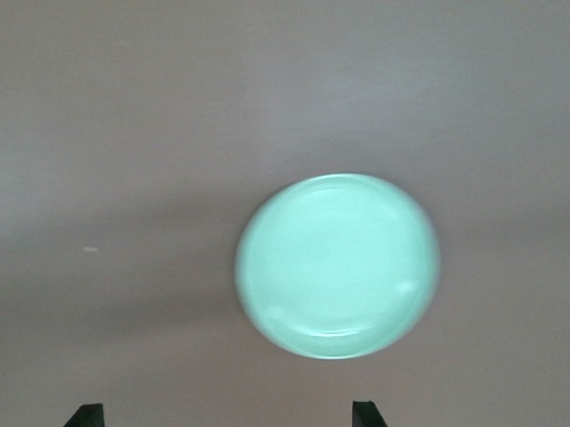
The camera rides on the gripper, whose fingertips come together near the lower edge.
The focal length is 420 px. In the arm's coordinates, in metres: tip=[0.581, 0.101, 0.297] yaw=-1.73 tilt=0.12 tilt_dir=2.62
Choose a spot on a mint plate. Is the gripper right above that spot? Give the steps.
Mint plate: pixel (339, 266)
Going straight down, the gripper lands at: (254, 251)
Offset right in the image ≈ 0.091 m
Offset up in the image ≈ -0.017 m
Image right, in the arm's axes = (cos(yaw), sin(yaw)) = (cos(-1.73), sin(-1.73)) = (-0.159, -0.987)
Image up, in the arm's axes = (-sin(yaw), cos(yaw)) = (0.987, -0.159)
Move = offset right · image right + offset up · image up = 0.091 · (-0.159, -0.987) + (-0.017) · (0.987, -0.159) = (-0.031, -0.087) m
Target = tip + move = (0.581, 0.101) + (-0.031, -0.087) = (0.550, 0.014) m
Distance to move = √((-0.031)² + (-0.087)²) = 0.092 m
Lined up (within 0.02 m)? 0.092 ≥ 0.02, so no
